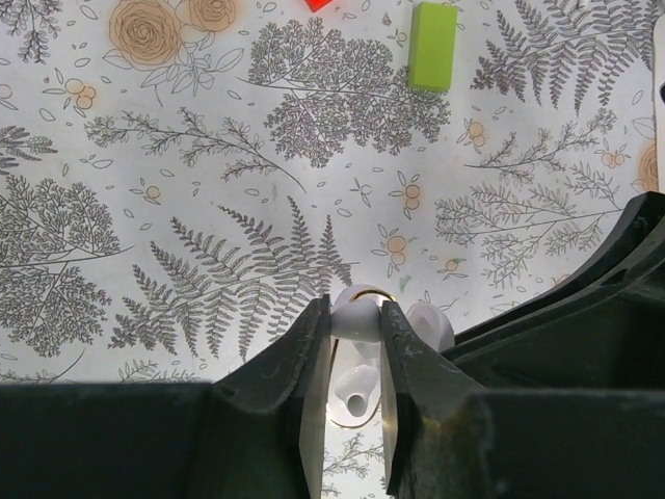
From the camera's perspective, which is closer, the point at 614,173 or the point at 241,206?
the point at 241,206

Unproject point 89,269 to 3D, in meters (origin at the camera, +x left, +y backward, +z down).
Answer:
(0.146, -0.278, 0.012)

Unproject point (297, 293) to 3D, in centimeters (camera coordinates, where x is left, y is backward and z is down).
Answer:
(2.2, -29.6, 2.9)

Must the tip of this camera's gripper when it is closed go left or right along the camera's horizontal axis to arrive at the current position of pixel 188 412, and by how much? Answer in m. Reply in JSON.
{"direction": "left", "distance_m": 0.018}

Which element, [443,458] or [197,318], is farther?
[197,318]

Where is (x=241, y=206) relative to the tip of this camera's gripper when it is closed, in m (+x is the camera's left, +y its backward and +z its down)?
(0.064, -0.136, -0.047)

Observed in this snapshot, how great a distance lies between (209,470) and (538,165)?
1.059ft

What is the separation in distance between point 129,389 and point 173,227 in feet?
0.85

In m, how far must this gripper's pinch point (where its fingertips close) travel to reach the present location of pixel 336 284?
0.15

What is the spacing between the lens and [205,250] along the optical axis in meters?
0.28

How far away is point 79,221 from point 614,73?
37.1 centimetres

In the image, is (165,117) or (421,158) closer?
(165,117)

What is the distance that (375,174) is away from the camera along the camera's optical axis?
11.55 inches

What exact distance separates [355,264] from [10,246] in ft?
0.68

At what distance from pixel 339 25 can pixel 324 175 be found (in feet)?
0.31

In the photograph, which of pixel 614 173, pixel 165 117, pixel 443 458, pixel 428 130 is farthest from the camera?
pixel 614 173

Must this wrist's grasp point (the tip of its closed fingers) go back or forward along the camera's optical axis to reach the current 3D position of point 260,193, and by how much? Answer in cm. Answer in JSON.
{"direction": "forward", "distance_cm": 13.7}

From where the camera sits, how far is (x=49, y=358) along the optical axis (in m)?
0.28

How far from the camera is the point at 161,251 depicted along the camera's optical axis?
282 mm

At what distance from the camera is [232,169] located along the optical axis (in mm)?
282

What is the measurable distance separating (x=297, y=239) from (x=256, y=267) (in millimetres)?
32

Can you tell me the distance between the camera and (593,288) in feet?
0.43

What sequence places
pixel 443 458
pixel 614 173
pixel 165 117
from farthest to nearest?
pixel 614 173 > pixel 165 117 > pixel 443 458

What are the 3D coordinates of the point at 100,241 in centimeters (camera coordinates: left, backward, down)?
(13.9, -27.7, -0.5)

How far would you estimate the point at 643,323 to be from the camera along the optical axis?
4.97 inches

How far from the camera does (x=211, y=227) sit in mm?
284

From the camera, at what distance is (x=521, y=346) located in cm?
13.8
